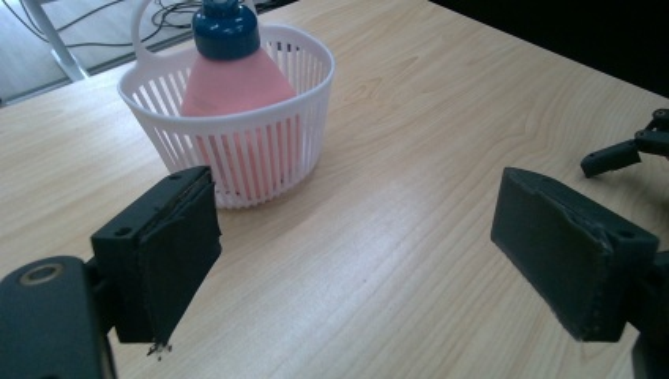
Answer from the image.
Point to the pink bottle, then give the depth in cm.
[237, 84], 20.5 cm
Do you have the blue cap in sight?
yes
Please tell me the depth of the spot at [538, 51] as seen from the camera. (Unit: cm) Answer in a sentence.
I'd estimate 44.6 cm.
Which is the more distant of the spot at [467, 234] and the spot at [182, 155]? Answer in a sentence.
The spot at [467, 234] is further.
